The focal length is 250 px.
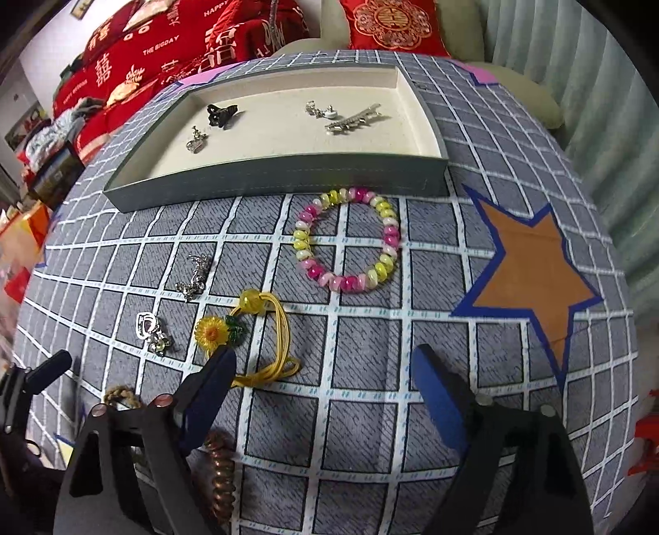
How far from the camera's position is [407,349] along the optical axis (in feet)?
0.39

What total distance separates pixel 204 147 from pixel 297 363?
0.740ft

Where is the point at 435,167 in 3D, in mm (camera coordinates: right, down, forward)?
(71, -71, 135)

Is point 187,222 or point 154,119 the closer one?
point 187,222

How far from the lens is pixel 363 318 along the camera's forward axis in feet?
0.42

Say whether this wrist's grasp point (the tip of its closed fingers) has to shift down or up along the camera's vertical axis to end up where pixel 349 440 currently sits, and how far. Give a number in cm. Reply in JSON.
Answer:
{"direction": "down", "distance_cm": 4.0}

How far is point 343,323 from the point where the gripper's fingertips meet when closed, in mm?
18

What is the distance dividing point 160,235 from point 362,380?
7.00 inches

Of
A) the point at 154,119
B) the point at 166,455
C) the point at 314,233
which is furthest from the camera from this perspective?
the point at 154,119

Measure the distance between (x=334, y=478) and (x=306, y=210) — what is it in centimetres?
15.3

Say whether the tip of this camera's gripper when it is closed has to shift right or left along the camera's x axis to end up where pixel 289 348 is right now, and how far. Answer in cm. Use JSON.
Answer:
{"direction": "left", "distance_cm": 1.8}

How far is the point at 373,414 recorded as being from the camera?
0.357 feet

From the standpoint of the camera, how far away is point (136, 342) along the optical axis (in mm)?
134

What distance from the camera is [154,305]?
0.14 m

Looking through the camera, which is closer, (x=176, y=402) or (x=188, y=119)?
(x=176, y=402)

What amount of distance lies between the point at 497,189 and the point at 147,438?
0.26 m

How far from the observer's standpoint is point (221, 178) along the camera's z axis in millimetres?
157

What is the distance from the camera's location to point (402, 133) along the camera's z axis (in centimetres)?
19.4

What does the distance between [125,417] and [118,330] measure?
4.54 inches

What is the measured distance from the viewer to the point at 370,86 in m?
0.24

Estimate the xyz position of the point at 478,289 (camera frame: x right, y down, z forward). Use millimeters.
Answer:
(92, 5, 130)

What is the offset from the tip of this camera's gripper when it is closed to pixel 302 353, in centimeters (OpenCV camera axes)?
(-1.1, 0.0, -0.4)

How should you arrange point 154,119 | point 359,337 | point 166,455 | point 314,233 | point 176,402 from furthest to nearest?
1. point 154,119
2. point 314,233
3. point 359,337
4. point 176,402
5. point 166,455

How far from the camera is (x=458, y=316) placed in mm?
124

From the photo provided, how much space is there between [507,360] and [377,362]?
7.8 cm

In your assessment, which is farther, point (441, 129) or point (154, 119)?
point (154, 119)

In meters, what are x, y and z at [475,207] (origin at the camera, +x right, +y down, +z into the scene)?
(0.111, -0.054, 0.154)
